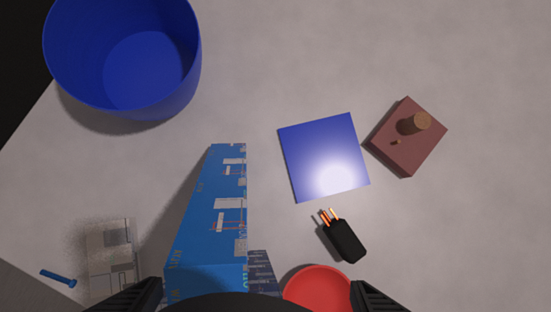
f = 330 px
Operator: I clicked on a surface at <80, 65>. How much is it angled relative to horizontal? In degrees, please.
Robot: 80
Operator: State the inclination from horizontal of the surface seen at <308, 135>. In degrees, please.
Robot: 0
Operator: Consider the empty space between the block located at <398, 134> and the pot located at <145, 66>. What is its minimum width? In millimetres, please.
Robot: 212
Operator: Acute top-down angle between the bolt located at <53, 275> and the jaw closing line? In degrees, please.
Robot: 20
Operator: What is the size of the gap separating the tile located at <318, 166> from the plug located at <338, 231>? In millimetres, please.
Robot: 16
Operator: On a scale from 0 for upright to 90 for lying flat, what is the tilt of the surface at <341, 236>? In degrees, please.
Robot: 90
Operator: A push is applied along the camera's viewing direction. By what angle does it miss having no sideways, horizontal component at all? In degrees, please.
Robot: 9
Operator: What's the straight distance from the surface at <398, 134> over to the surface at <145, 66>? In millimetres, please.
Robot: 319
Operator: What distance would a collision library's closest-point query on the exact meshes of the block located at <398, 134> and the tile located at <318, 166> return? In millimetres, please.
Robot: 8
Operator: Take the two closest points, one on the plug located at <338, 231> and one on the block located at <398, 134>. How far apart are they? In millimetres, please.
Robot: 93
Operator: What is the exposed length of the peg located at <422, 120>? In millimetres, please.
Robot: 31
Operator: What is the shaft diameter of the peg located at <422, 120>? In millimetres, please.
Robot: 21
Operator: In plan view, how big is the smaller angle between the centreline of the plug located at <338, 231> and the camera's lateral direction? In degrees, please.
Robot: 55
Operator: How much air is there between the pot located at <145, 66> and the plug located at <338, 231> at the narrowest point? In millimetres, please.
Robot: 198
